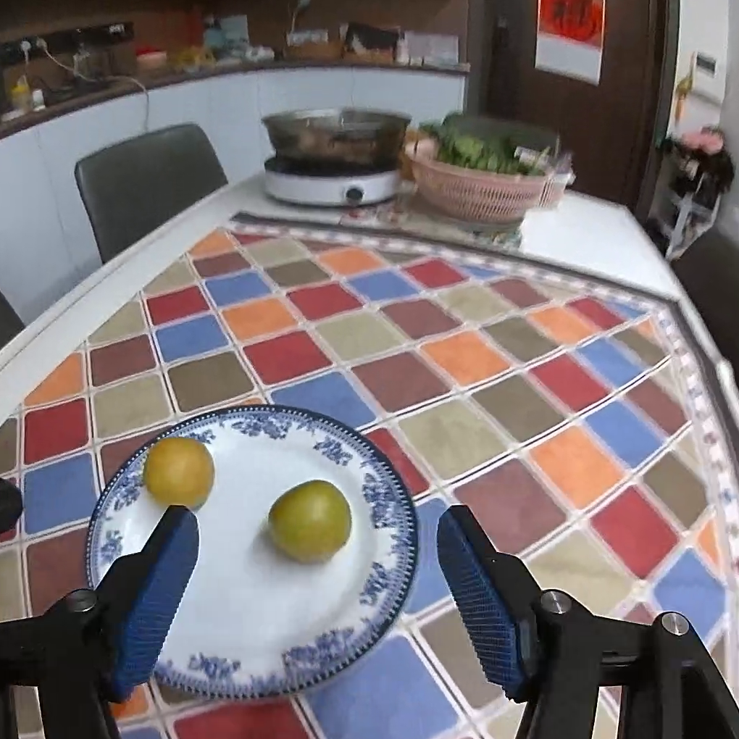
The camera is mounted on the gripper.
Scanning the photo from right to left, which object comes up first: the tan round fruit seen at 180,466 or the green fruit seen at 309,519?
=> The green fruit
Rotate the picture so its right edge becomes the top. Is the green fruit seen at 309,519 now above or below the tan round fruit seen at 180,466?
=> Above
